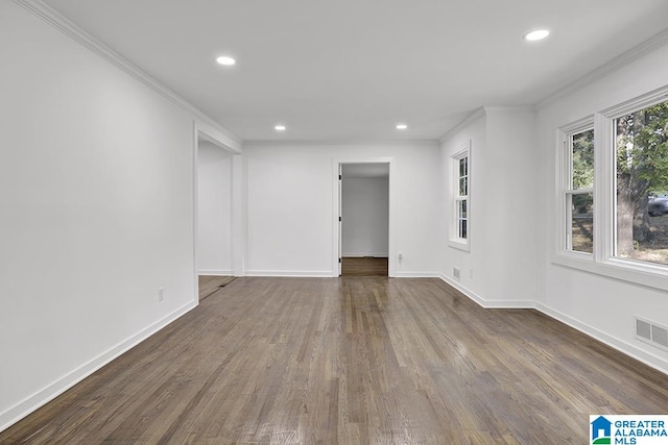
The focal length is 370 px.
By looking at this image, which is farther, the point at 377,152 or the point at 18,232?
the point at 377,152

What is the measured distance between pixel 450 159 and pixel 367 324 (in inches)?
136

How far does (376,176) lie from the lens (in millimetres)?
10242

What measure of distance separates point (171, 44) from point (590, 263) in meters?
4.16

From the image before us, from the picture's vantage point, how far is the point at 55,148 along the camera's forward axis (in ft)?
7.88

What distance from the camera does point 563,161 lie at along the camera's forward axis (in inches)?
160

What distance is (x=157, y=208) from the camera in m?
3.69

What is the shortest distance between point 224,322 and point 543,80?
411cm

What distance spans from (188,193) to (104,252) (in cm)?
160

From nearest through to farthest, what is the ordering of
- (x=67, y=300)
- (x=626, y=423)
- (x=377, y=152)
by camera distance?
(x=626, y=423), (x=67, y=300), (x=377, y=152)

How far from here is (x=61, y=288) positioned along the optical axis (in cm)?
244

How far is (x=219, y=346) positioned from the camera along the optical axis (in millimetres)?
3256

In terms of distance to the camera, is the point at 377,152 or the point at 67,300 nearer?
the point at 67,300

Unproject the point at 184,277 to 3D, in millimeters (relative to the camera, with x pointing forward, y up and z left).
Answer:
(4312, -650, 1759)

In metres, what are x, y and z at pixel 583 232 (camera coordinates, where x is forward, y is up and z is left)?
(3.80, -0.11, -2.59)

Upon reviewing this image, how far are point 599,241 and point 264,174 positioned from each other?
5113 mm

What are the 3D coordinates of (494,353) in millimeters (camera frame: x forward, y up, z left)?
(3074, -1101, -1341)

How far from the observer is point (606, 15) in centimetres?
243

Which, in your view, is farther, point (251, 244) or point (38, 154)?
point (251, 244)

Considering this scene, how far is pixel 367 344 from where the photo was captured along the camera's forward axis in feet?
10.8

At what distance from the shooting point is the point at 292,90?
3900 millimetres

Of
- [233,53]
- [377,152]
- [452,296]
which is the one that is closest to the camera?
[233,53]

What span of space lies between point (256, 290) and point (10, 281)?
12.0 ft
